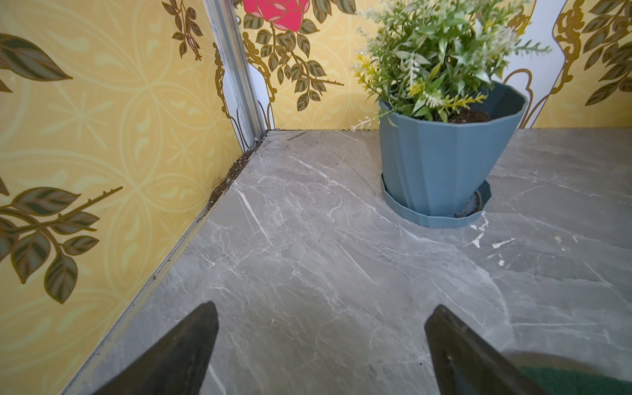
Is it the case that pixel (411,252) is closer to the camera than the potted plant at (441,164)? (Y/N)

N.

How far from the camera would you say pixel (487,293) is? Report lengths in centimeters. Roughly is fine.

20 centimeters.

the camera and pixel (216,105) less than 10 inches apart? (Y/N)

N.

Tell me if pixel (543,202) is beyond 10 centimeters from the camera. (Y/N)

Y.

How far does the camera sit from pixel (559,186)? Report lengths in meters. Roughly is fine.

0.29 meters.

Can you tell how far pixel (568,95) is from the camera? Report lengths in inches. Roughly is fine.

16 inches.

